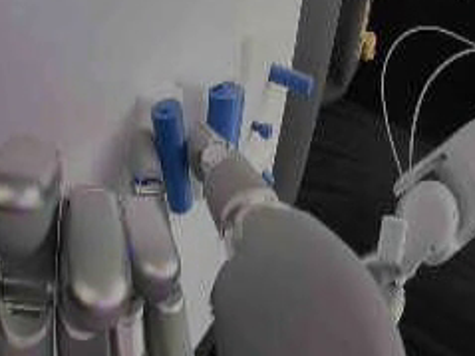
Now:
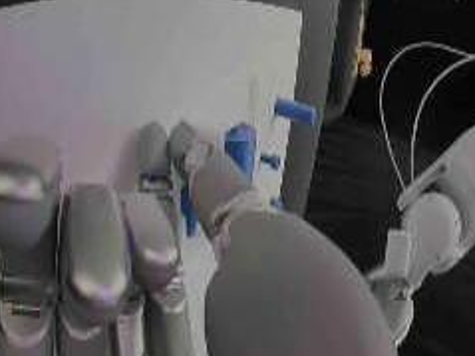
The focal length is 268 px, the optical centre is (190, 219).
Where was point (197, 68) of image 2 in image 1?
[187, 18]
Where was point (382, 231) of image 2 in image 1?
[376, 217]
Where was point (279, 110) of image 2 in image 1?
[274, 76]
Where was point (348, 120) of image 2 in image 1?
[349, 103]
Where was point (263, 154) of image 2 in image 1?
[254, 120]
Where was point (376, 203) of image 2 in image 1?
[372, 188]
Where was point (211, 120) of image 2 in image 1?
[197, 75]
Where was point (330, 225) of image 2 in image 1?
[325, 205]
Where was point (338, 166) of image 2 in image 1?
[336, 147]
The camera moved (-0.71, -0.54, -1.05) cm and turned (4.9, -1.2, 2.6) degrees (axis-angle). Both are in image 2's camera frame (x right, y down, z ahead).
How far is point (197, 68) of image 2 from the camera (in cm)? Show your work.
Match in image 1: (187, 18)
Lens distortion: too large to triangulate
Depth by eye ≈ 15.1 cm
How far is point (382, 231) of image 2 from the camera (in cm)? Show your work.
Match in image 1: (376, 217)
Lens distortion: too large to triangulate
Depth by eye ≈ 131.0 cm
